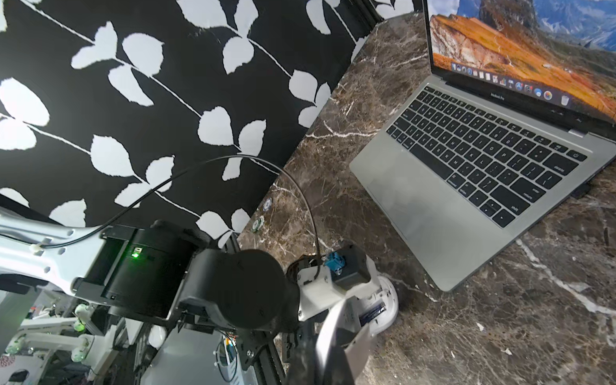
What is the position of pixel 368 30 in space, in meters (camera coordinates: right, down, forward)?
(0.177, -0.436, 0.786)

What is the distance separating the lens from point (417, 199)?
384 millimetres

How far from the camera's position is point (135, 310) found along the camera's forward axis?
0.210 meters

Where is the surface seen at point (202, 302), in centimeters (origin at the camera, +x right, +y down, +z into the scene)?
(-7.1, 6.9, 17.8)

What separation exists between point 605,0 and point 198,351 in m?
0.840

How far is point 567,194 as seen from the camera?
261 mm

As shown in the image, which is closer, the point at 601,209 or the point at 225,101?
the point at 601,209

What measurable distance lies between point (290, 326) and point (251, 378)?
28.7 cm

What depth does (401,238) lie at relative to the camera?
1.220ft

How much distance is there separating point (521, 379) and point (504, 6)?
0.349 metres

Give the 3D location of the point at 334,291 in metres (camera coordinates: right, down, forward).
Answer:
(0.026, 0.090, 0.252)

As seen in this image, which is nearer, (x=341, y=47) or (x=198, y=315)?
(x=198, y=315)

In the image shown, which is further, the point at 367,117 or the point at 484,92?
the point at 367,117

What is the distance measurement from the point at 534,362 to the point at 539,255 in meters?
0.095

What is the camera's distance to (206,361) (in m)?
0.602

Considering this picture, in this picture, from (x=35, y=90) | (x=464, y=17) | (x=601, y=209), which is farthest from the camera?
(x=35, y=90)

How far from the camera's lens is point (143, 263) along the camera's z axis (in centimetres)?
22.2

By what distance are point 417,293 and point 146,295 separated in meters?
0.296

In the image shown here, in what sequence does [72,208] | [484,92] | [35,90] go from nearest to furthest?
[484,92] → [35,90] → [72,208]

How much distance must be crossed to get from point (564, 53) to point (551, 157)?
9.7 centimetres

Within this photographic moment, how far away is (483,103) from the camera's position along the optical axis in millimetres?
375

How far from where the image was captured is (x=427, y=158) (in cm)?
40.4

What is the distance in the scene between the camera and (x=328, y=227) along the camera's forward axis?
50.6cm
